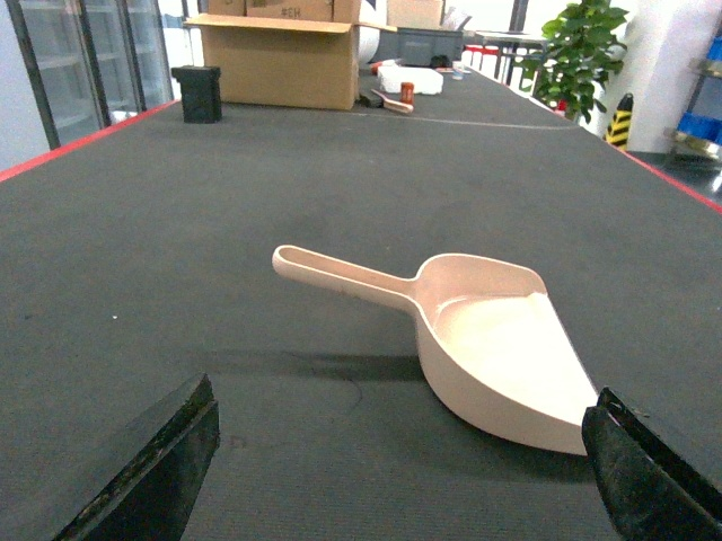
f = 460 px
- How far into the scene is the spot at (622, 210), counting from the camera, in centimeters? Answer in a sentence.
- The depth of the spot at (622, 210) is 81 centimeters.
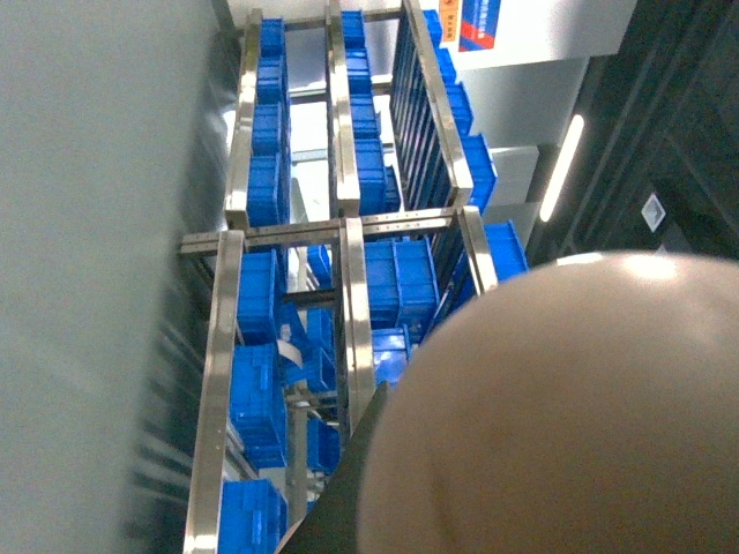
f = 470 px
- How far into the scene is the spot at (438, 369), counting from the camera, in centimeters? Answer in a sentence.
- The depth of the spot at (438, 369) is 7 centimeters.
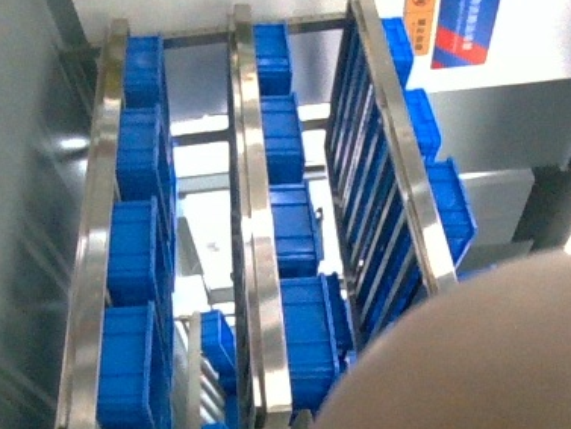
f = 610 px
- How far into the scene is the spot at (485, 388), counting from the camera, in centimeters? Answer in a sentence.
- The depth of the spot at (485, 388) is 7 centimeters.
